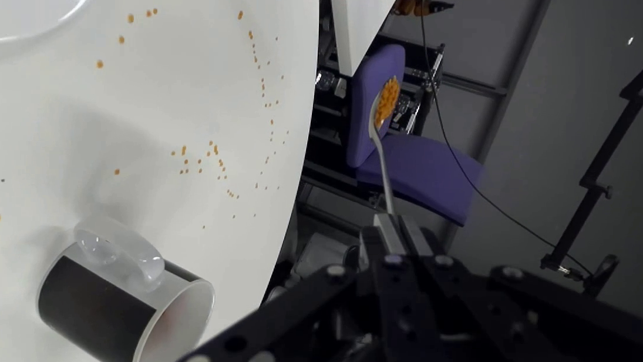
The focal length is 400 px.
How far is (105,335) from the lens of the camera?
0.902 feet

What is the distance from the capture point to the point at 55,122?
0.262 m

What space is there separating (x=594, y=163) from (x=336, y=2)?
846 mm

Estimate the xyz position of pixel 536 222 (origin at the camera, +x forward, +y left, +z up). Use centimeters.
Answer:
(295.1, -156.8, -30.4)

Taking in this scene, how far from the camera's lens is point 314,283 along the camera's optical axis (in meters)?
0.113

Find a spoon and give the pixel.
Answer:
(380,151)

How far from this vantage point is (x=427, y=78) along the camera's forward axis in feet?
7.024

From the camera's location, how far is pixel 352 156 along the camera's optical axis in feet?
5.427

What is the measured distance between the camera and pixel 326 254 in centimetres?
208.4

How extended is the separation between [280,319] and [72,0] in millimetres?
235

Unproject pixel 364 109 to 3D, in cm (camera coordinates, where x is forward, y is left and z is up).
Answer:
(150.6, -16.1, 26.7)

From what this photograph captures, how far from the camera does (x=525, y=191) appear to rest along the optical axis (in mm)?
2957

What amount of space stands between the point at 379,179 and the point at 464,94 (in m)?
1.724

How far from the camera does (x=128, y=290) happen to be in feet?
0.925

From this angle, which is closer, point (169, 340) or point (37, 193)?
point (37, 193)

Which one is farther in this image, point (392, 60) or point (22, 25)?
point (392, 60)

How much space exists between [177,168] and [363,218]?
8.422 feet

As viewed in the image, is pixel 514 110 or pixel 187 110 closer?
pixel 187 110
